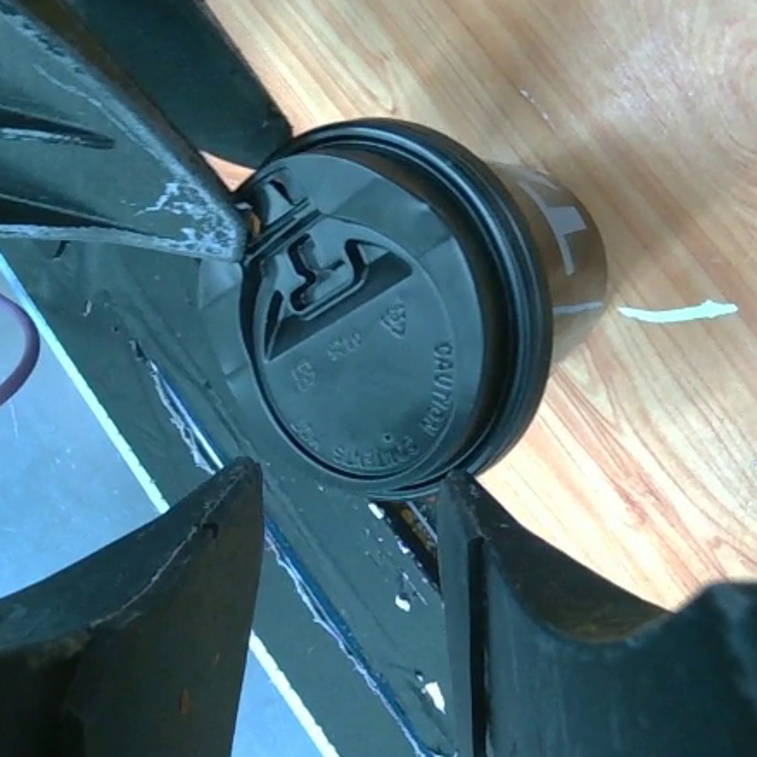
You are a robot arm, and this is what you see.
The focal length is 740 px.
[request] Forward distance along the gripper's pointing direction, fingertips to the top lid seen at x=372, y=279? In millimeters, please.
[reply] 36 millimeters more.
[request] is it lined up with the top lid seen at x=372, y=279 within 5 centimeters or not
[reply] Yes.
